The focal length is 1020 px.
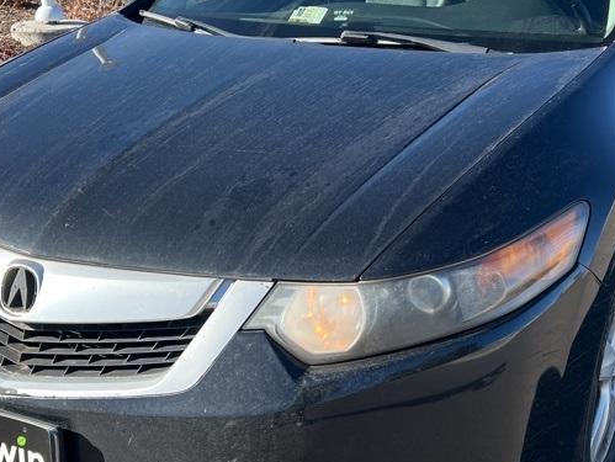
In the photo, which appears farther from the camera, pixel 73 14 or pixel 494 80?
pixel 73 14

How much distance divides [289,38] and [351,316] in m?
1.45

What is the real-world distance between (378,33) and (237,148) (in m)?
0.92

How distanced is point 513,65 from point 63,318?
55.8 inches

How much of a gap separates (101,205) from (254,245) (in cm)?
38

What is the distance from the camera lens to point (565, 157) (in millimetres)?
2319

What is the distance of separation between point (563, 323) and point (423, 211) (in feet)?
1.26

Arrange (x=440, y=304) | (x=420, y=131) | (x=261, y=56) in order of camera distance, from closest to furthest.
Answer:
(x=440, y=304) → (x=420, y=131) → (x=261, y=56)

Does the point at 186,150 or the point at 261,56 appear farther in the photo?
the point at 261,56

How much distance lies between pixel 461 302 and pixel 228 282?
45cm

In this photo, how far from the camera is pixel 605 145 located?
2.45m

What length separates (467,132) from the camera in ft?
7.70

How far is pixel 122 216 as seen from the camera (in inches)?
84.2

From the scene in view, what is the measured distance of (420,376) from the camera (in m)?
1.93

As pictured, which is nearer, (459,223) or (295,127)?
(459,223)

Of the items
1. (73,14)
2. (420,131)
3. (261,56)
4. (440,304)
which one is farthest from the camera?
(73,14)

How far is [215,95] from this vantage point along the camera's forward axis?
271 cm

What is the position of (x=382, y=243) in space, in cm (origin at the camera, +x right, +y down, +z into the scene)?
(15, 2, 199)

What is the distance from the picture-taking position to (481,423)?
2007 millimetres

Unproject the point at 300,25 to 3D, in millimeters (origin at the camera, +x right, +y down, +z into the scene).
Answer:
(-24, -660, 3285)

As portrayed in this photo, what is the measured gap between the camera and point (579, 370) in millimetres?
2205

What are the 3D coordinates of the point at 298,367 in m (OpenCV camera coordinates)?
(-0.02, 0.26, 1.92)

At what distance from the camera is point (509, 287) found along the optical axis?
6.68 ft
